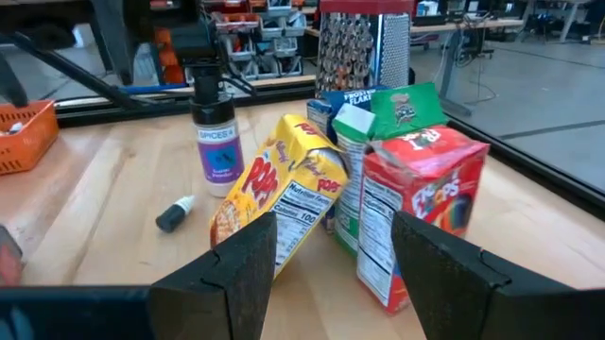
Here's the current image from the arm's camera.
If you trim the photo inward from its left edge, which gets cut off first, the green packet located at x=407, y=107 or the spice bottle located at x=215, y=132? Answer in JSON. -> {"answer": "the spice bottle"}
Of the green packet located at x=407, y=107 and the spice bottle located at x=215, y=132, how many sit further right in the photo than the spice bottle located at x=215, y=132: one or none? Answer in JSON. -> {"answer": "one"}
